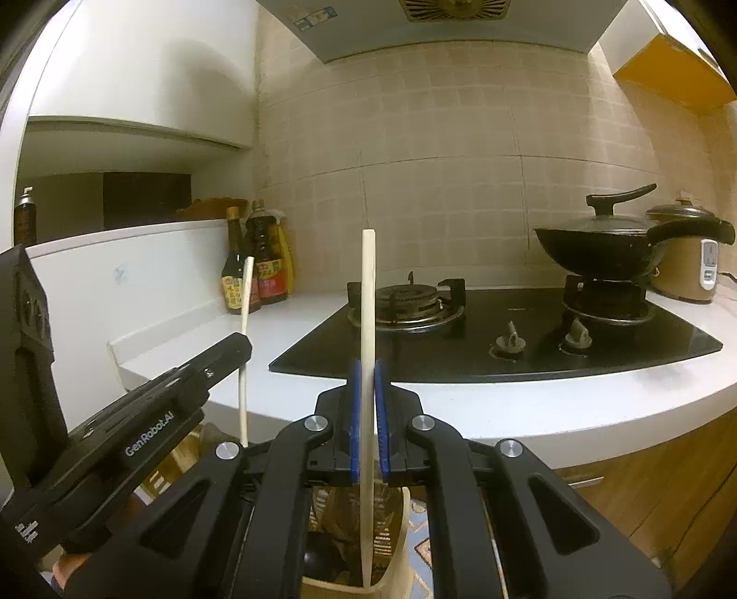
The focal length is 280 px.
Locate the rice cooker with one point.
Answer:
[687,267]

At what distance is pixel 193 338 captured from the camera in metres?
0.506

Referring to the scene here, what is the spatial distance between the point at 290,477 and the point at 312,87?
0.965 meters

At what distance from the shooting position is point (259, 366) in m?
0.366

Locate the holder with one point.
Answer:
(396, 553)

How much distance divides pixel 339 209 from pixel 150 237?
0.507m

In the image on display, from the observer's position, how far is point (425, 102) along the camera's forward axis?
629 millimetres

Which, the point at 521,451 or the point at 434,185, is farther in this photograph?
the point at 434,185

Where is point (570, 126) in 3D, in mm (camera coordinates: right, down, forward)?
(565, -483, 526)

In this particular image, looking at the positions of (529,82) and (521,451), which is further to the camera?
(529,82)

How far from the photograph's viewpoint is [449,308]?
0.494 m

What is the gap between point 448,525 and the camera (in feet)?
0.140

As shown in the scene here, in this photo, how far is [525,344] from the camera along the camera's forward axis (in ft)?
1.076

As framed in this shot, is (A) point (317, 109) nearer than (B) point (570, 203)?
No

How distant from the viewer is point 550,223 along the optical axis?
62.4 cm

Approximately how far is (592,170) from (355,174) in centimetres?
68.7

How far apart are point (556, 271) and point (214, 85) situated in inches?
43.47

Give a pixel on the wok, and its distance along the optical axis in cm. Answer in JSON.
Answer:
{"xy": [604, 254], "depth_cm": 32.1}

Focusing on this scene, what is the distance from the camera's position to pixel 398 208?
73.0 cm

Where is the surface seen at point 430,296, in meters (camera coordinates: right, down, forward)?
(0.111, -0.007, 0.491)
